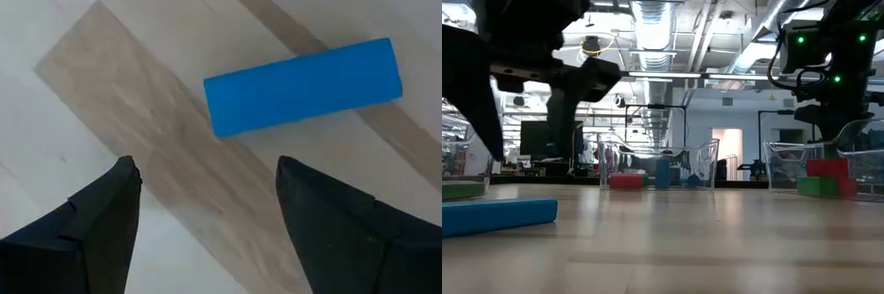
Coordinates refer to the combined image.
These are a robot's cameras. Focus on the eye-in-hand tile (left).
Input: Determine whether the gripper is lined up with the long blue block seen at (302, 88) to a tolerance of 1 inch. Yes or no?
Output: no
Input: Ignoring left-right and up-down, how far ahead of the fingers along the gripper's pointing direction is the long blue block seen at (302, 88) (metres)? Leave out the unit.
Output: 0.031
